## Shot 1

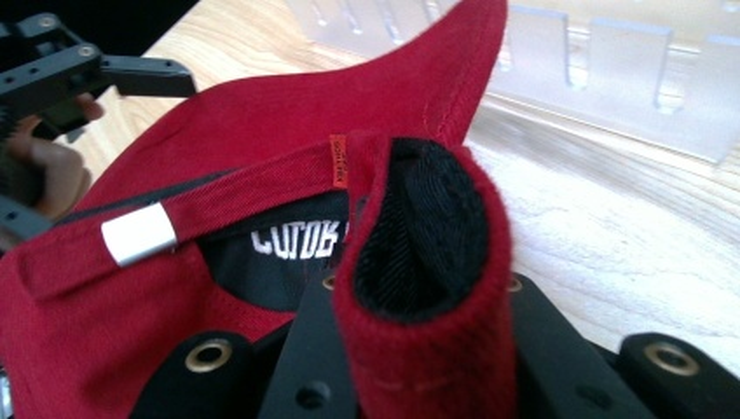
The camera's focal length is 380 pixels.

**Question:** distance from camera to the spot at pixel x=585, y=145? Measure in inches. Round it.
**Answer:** 8

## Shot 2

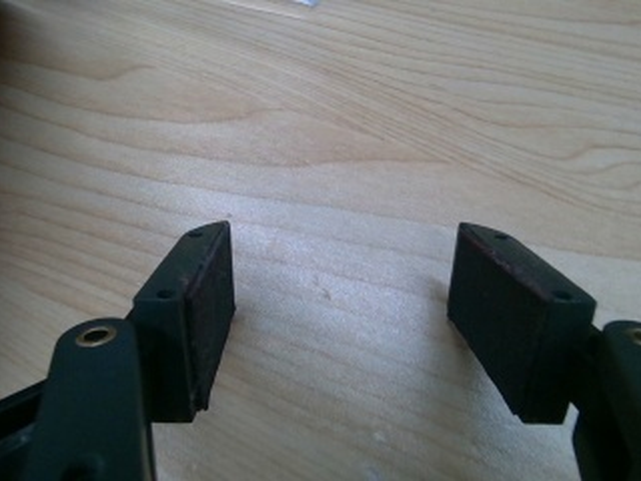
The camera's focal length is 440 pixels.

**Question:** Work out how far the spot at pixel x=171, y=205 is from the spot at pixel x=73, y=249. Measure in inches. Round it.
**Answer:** 1

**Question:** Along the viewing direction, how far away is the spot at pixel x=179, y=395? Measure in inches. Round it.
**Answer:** 3

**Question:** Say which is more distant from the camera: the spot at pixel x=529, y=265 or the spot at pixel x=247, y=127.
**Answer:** spot at pixel x=247, y=127

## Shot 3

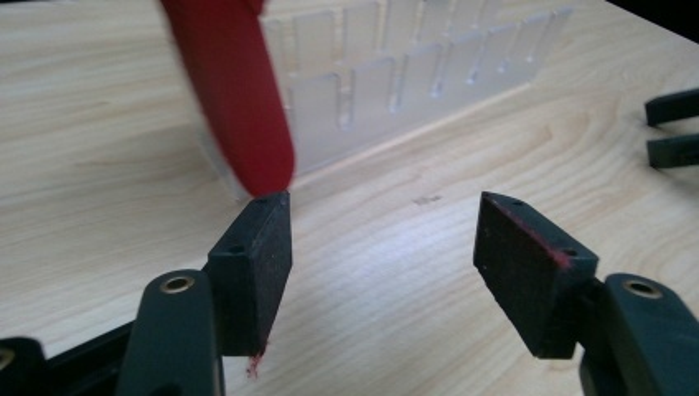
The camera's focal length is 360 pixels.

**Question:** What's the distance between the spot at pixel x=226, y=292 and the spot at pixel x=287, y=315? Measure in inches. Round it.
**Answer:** 5

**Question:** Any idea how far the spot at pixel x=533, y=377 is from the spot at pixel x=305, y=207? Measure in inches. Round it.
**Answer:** 7

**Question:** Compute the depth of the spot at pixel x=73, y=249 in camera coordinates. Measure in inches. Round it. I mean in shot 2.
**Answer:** 5

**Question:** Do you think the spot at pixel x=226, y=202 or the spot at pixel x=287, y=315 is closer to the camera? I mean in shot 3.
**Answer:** spot at pixel x=287, y=315

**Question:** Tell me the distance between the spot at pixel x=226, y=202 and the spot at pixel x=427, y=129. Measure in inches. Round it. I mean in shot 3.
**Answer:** 7

